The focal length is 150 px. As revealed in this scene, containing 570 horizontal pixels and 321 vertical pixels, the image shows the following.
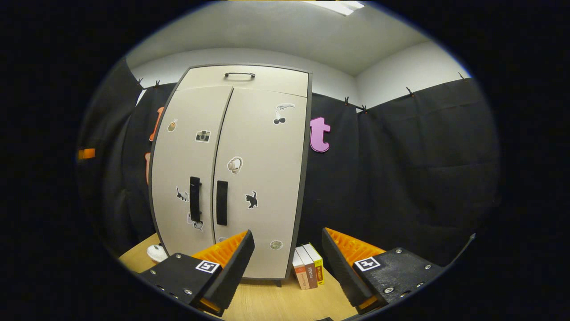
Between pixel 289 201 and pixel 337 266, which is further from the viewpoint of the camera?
pixel 289 201

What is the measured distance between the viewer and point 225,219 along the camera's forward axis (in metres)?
0.331

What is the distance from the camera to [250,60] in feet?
4.987

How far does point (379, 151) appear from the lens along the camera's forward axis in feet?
3.379

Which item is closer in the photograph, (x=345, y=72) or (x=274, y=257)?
(x=274, y=257)

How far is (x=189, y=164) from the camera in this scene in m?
0.314

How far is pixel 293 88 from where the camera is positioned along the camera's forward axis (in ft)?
1.476

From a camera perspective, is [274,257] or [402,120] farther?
[402,120]

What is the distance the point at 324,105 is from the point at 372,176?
87.1 cm

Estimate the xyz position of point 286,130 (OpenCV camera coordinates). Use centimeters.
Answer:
(0.0, -11.8, 42.6)

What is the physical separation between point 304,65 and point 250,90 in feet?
7.015

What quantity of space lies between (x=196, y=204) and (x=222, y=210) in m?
0.076

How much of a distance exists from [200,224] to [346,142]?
1226mm

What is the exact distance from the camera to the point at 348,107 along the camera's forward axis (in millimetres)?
1312

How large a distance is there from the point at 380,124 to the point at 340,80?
4.831ft

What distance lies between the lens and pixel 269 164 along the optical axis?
406mm

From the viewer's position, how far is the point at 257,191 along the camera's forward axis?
392 millimetres

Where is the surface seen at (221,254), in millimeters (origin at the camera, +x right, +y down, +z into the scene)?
(-55, 87, 86)

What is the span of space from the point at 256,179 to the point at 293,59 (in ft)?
8.143

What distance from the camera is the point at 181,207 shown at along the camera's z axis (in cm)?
29.8

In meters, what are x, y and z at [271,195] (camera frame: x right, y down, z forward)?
(-0.043, 0.105, 0.401)

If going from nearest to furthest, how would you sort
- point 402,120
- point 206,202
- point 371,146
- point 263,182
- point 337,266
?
point 337,266 < point 206,202 < point 263,182 < point 402,120 < point 371,146

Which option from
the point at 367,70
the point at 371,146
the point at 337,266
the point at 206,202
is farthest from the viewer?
the point at 367,70
